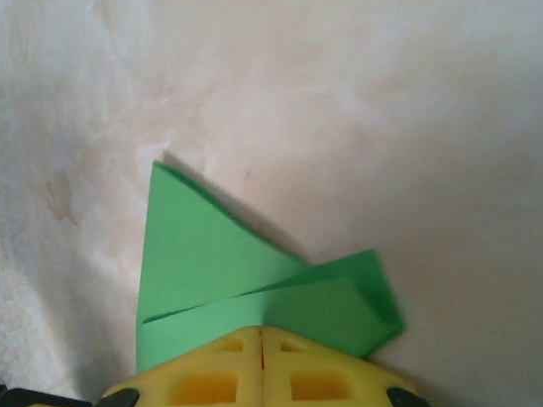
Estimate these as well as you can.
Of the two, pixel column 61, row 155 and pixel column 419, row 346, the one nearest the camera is pixel column 419, row 346.
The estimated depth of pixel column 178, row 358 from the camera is 2.9 inches.
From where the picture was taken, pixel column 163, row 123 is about 4.5 inches away.
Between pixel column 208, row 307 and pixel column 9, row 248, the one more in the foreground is pixel column 208, row 307.
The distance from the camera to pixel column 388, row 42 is 2.5 inches.
